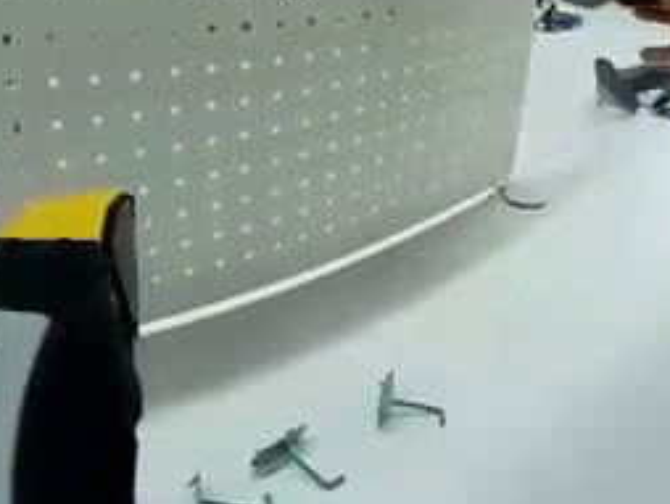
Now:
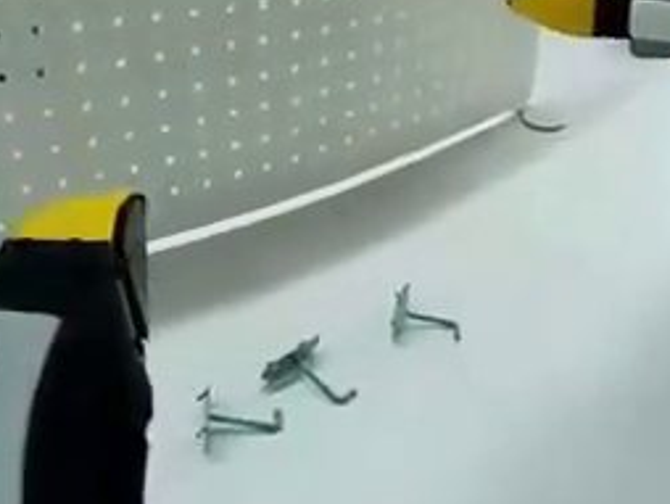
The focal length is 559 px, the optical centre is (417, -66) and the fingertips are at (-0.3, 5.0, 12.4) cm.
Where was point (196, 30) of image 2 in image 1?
[175, 89]
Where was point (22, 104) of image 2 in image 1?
out of view
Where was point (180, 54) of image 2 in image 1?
[159, 113]
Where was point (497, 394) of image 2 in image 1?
[483, 476]
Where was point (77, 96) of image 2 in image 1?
[53, 152]
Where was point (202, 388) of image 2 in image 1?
[193, 474]
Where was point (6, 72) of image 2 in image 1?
out of view
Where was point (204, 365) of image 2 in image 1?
[193, 451]
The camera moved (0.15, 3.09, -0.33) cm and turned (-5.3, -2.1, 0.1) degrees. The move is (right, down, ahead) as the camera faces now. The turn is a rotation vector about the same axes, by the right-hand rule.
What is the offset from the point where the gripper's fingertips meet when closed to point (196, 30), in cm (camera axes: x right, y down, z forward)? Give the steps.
Match in image 1: (175, 89)
Lens distortion: too large to triangulate
Estimated depth ≈ 32.9 cm
Right of the camera ≈ -13.9 cm
Down from the camera ≈ 6.0 cm
Offset = (right, down, depth) - fingertips = (-13.9, 6.0, 32.9) - (-0.3, 5.0, 12.4) = (-13.6, 1.0, 20.5) cm
Between the fingers? no
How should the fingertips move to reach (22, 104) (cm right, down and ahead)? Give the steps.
Match in image 1: out of view, so can't triangulate
Estimated depth ≈ 25.2 cm
Right of the camera ≈ -22.8 cm
Down from the camera ≈ 9.8 cm
Offset = (right, down, depth) - fingertips = (-22.8, 9.8, 25.2) - (-0.3, 5.0, 12.4) = (-22.5, 4.8, 12.8) cm
Between the fingers? no
